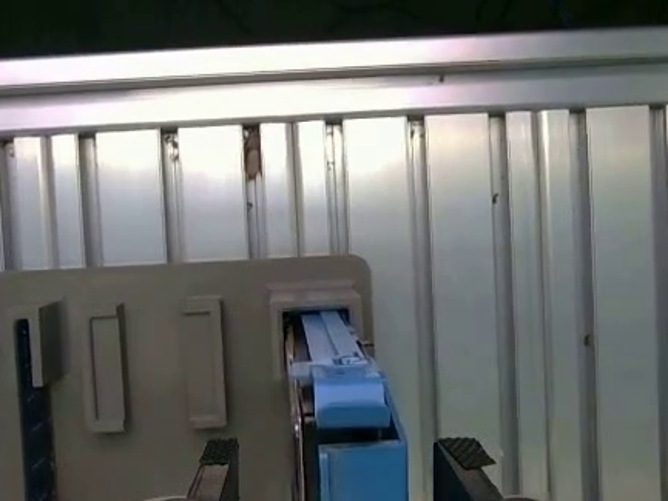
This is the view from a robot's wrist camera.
Relative to the spot at pixel column 261, row 50, how far back does the spot at pixel column 533, row 13 sit? Tell me briefly. Estimated 0.832m.
Less than 0.2m between the lens and the spot at pixel column 588, row 36? Answer yes or no. No
how far apart the spot at pixel column 33, row 84 and the spot at pixel column 451, row 393
Tell me briefly. That's roughly 0.254m.
What's the depth to the spot at pixel column 628, row 65? Tell me briefly. Close to 0.302m.
